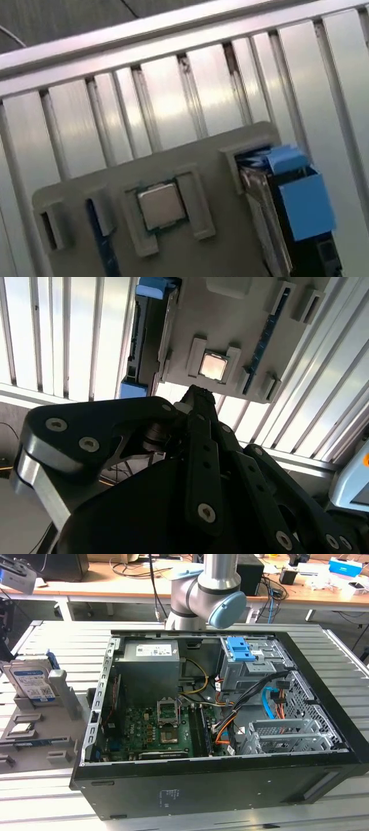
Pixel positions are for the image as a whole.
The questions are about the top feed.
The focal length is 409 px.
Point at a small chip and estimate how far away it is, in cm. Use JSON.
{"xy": [160, 208], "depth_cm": 32.1}
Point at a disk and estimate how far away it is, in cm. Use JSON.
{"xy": [283, 216], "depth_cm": 18.6}
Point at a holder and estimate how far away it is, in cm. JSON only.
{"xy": [219, 159], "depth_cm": 33.2}
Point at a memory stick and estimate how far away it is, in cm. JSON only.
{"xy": [109, 260], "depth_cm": 31.5}
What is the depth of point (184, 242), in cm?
32.9
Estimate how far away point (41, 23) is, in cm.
118.8
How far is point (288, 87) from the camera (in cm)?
34.9
